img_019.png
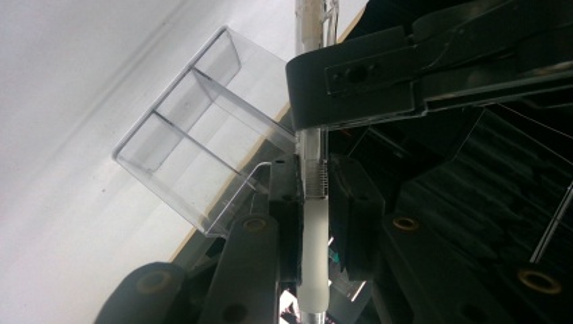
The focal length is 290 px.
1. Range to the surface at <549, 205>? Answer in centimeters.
Approximately 167.1 centimeters.
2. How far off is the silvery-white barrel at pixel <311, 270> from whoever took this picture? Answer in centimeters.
It's about 9.3 centimeters away.
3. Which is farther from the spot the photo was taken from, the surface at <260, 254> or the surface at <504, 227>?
The surface at <504, 227> is the more distant one.
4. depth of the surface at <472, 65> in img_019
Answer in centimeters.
Looks like 6.9 centimeters.
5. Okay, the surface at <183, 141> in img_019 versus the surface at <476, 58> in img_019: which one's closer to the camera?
The surface at <476, 58> in img_019 is in front.
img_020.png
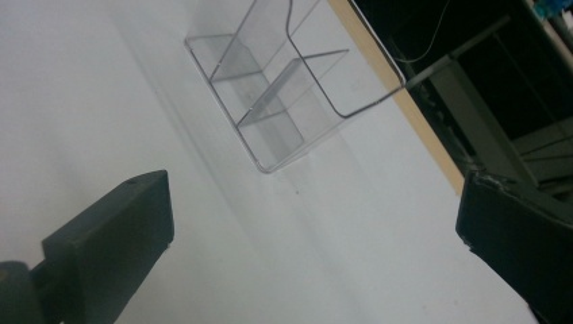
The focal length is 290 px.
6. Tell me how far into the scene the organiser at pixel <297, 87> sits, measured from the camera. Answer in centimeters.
I'd estimate 16.6 centimeters.
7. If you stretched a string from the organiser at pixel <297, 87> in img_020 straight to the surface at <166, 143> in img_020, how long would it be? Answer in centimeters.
About 9.2 centimeters.
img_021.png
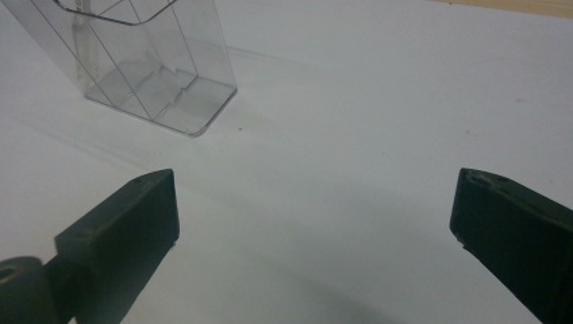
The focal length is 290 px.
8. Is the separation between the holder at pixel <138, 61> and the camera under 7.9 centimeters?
no
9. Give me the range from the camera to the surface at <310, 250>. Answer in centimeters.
15.7 centimeters from the camera.
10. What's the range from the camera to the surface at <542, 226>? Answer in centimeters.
It's roughly 6.2 centimeters from the lens.
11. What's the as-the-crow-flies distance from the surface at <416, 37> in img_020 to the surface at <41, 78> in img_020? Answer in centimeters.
That's roughly 163.4 centimeters.
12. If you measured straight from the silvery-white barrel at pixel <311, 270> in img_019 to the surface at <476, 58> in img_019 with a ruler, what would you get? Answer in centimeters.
That's roughly 7.3 centimeters.
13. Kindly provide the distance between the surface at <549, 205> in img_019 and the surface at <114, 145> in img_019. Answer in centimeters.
Around 221.1 centimeters, point to point.
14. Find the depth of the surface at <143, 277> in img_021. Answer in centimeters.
7.4 centimeters.
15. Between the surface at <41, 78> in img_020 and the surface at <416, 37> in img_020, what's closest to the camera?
The closer one is the surface at <41, 78> in img_020.
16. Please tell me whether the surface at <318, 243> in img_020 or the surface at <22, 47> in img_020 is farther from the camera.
Looks like the surface at <318, 243> in img_020.
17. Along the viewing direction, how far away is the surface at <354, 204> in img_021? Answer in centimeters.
Looks like 17.1 centimeters.
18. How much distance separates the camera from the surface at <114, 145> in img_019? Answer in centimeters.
Around 19.4 centimeters.
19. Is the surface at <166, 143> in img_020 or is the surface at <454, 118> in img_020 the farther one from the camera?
The surface at <454, 118> in img_020.
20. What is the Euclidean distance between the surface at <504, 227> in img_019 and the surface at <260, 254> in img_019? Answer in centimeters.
~210.4 centimeters
